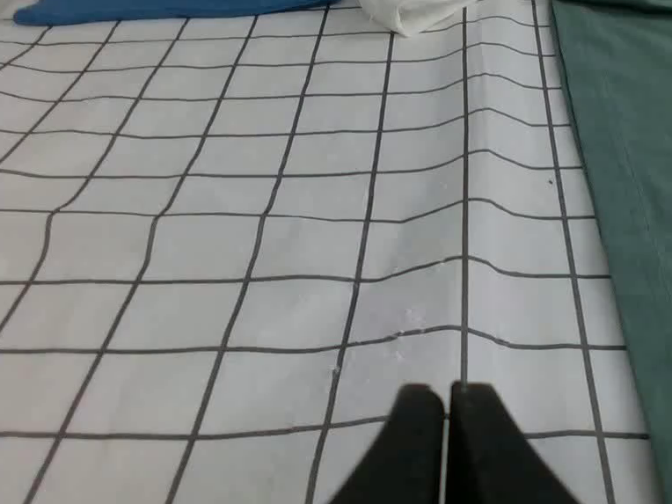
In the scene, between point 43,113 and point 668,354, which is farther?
point 43,113

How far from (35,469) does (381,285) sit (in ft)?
0.455

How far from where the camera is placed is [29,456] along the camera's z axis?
28.5 cm

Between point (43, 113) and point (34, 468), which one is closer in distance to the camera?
point (34, 468)

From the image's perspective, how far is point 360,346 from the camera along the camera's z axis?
301mm

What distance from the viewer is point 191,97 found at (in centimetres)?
46.6

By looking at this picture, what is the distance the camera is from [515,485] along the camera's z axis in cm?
8.4

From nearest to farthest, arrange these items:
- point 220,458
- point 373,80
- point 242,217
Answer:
point 220,458
point 242,217
point 373,80

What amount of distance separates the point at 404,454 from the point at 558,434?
191mm

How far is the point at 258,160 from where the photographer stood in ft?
1.350

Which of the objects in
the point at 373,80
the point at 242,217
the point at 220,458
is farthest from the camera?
the point at 373,80

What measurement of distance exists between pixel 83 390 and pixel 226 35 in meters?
0.290

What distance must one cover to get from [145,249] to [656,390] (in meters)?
0.223

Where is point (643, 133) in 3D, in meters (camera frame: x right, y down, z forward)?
(0.158, -0.061, 0.395)

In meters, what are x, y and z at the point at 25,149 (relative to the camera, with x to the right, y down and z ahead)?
(-0.159, -0.053, 0.434)

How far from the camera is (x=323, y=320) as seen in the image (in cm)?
31.8

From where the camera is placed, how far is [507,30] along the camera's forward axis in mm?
484

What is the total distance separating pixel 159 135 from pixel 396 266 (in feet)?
0.559

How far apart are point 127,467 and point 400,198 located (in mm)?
170

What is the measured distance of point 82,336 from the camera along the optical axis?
326 millimetres

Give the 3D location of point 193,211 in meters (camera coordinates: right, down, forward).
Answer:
(-0.066, -0.019, 0.382)

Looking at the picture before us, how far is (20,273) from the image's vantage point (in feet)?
1.175

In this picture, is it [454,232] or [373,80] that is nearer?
[454,232]
